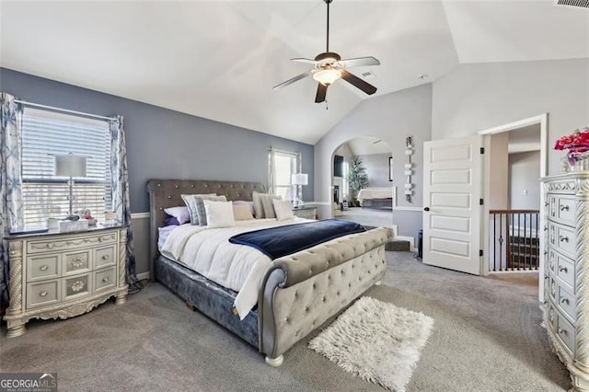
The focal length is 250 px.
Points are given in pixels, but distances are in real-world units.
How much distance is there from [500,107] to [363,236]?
2871 millimetres

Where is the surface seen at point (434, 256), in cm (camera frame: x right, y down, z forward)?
(242, 104, 432)

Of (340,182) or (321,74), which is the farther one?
(340,182)

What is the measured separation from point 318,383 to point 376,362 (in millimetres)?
480

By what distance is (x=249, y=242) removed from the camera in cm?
230

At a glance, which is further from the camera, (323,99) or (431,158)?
(431,158)

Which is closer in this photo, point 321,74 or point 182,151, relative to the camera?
point 321,74

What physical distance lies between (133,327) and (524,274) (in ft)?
17.6

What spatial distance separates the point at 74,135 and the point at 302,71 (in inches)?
131

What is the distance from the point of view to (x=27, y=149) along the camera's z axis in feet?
8.97

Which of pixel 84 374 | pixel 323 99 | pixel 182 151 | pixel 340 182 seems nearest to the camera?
pixel 84 374

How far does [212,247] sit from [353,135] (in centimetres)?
457

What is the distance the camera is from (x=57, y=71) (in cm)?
279

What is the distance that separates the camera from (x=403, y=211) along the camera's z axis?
17.4 feet

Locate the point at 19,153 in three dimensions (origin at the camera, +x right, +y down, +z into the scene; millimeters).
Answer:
(-2863, -446, 2607)

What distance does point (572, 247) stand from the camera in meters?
1.77

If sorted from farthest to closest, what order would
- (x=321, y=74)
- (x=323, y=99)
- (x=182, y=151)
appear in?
(x=182, y=151) > (x=323, y=99) > (x=321, y=74)

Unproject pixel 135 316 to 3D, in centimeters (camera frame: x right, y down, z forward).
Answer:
(-165, 125, 260)

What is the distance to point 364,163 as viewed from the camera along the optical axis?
1138 cm

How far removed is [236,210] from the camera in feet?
12.9

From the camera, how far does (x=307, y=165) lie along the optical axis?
6.73 m

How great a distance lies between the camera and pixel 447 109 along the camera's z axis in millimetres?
4348

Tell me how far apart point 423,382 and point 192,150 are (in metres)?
4.12
